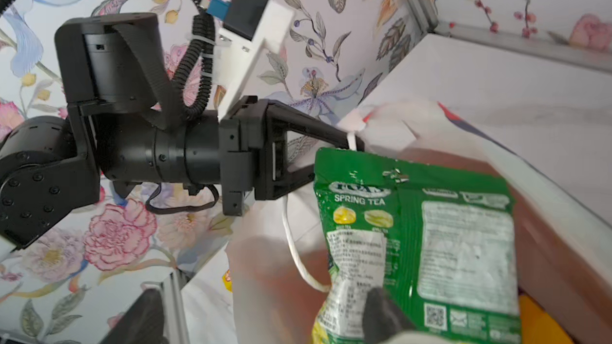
Prompt: gripper to the green packet near (416, 224): go left or go right? Tell me briefly.
Response: Right, as far as I can tell.

Prompt: How far forward, along the gripper's axis, is the green packet near (416, 224) from the tips of the jaws (centimeters)? Tell me briefly.
Response: 5.2 centimetres along the approach axis.

